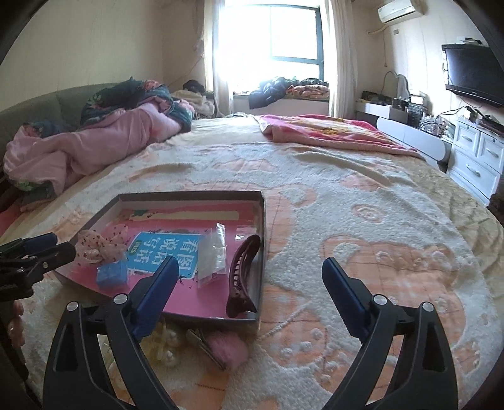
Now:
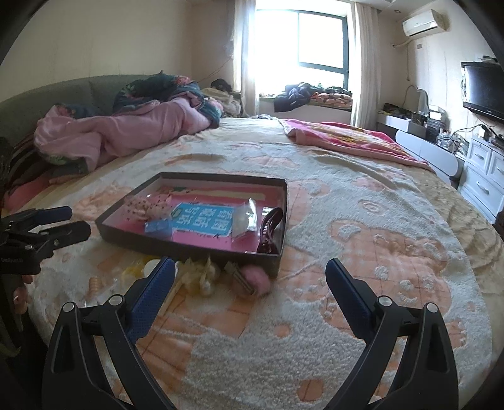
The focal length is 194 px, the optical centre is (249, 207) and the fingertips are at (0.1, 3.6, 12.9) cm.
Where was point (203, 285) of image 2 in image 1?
[163, 357]
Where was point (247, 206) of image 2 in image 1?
[215, 234]
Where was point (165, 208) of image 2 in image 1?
[119, 245]
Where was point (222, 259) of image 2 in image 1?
[181, 323]
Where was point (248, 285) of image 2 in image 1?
[218, 361]
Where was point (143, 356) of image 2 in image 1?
out of view
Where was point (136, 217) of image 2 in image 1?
[87, 261]
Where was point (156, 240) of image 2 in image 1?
[106, 293]
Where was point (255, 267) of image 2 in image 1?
[225, 336]
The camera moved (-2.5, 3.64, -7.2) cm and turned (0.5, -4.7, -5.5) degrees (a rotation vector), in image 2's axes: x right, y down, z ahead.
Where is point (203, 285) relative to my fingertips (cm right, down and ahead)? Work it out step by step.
Same point in image 1: (163, 357)
Lens distortion: too large to triangulate
Depth by eye ≈ 18.8 cm
Right of the camera ≈ -4.9 cm
Down from the camera ≈ 8.2 cm
Offset = (right, down, depth) − fingertips = (-4.9, 8.2, 18.8) − (0.1, 3.6, 12.9) = (-5.0, 4.6, 5.9) cm
Between the fingers? no
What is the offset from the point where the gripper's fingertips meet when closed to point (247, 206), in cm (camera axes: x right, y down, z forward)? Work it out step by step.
Same point in image 1: (215, 234)
Lens distortion: small
Corrected for the turn = (215, 234) rotated by (-0.5, 4.7, 5.5) degrees = (229, 233)
Shift in y = 233 − 206 = 27 px
Pixels from centre = 233 − 207 = 26 px
Depth = (focal length × move down − pixels from centre × move ahead) ÷ shift = (194 × 3.64 − 26 × (-7.2)) ÷ 27 = (706.16 − (-187.2)) ÷ 27 = 893.36 ÷ 27 = 33.1 cm
Right of the camera = (x − centre x) × depth ÷ focal length = (247 − 249) × 33.1 ÷ 194 = -0.3 cm
Down from the camera = (y − centre y) × depth ÷ focal length = (206 − 207) × 33.1 ÷ 194 = -0.2 cm
Offset = (right, down, depth) − fingertips = (-0.3, -0.2, 33.1) − (0.1, 3.6, 12.9) = (-0.4, -3.8, 20.2) cm
Between the fingers? no
